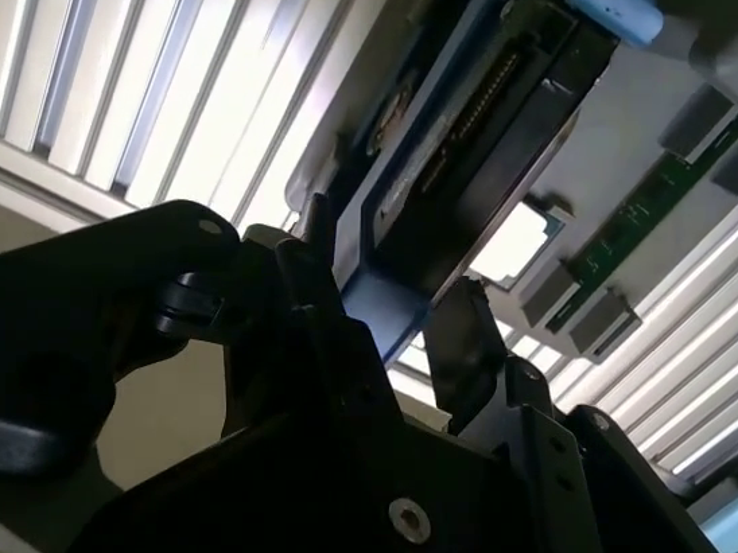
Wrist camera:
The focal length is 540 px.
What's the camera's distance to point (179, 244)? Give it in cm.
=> The depth is 9.7 centimeters.
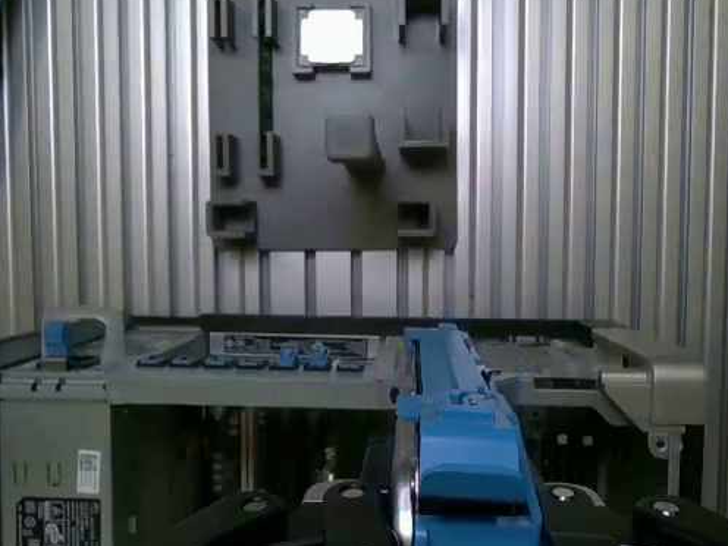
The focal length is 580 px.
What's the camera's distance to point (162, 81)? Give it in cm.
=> The depth is 50.1 centimeters.
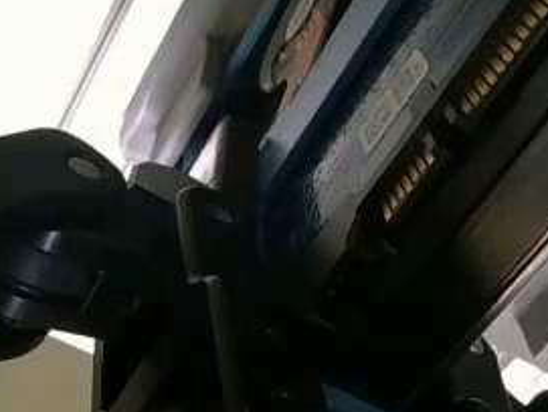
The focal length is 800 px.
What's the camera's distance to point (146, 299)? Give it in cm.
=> The depth is 10.9 centimeters.
